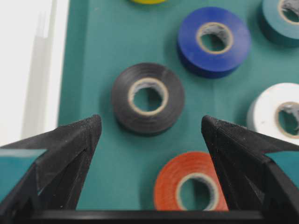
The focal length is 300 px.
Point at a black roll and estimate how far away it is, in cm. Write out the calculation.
Position in the image: (123, 100)
Endpoints: (111, 99), (184, 99)
Apparent size = 184 - 111 = 73 px
Real size: about 6.9 cm
Depth = focal length * real size / apparent size = 300 * 6.9 / 73 = 28.4 cm
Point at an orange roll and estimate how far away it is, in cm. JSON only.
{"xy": [168, 186], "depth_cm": 25.9}
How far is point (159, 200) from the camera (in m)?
0.25
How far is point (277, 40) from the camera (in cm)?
32.3
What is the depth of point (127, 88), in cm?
28.5
